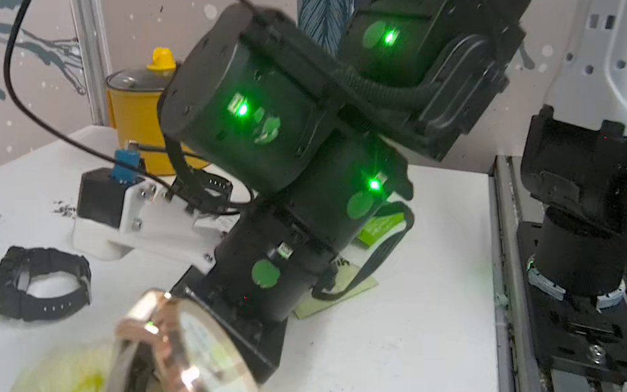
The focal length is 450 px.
Q: Depth comparison between pixel <355, 106> and pixel <98, 36>: which is farther? Format: JSON
A: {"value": "pixel <98, 36>"}
Q: Length of the straight line joining pixel <355, 106> and pixel <230, 40>, in centimetres? A rough figure will do. Format: JSON
A: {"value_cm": 6}
Q: camera to pixel <230, 40> longer than camera to pixel <389, 287>? Format: JSON
A: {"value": false}
Q: Would you say pixel <297, 197> is behind pixel <100, 338>, depth-wise, from the camera's view? Format: JSON
A: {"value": false}
